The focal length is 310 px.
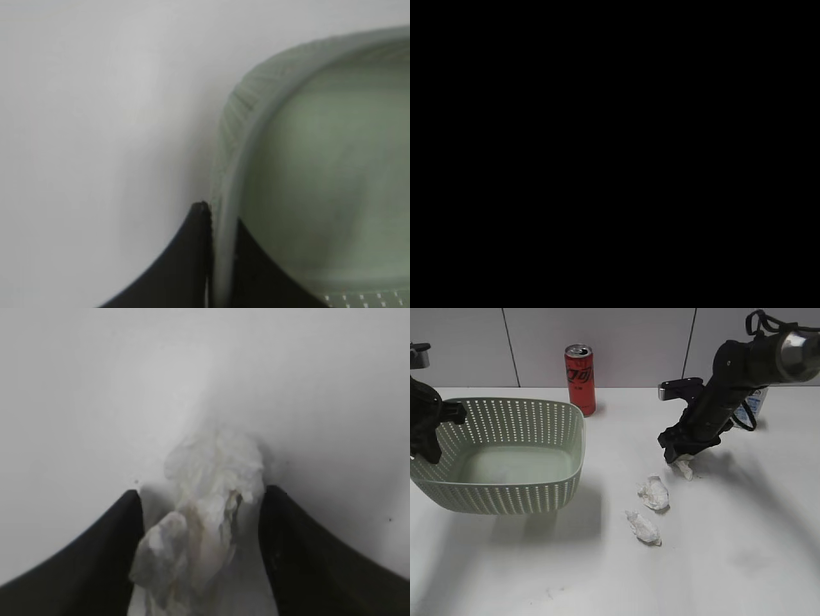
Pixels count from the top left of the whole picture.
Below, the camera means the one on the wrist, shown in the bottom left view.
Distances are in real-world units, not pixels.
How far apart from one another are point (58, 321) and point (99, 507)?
0.231 feet

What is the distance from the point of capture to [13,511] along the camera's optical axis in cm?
12.5

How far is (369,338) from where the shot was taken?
10.3cm

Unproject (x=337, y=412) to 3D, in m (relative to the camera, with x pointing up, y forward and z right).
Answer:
(0.013, 0.104, 0.043)

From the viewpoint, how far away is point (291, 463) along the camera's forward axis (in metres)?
0.111

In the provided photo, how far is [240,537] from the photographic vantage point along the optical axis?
116 mm

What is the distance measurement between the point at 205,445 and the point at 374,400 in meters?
0.058

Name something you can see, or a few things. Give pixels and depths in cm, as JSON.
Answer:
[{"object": "wad", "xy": [214, 469], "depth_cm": 10.9}]

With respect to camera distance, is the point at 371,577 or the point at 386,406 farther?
the point at 386,406

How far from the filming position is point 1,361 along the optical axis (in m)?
0.118

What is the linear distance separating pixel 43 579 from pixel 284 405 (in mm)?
84

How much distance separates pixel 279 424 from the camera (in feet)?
0.352

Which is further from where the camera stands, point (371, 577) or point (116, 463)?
point (116, 463)

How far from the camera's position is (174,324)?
11.0 cm

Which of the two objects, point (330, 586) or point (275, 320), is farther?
point (275, 320)

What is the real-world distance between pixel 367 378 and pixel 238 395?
0.042 meters

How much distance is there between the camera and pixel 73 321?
11.3cm

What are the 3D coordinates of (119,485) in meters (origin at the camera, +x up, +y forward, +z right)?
(-0.013, 0.118, -0.033)
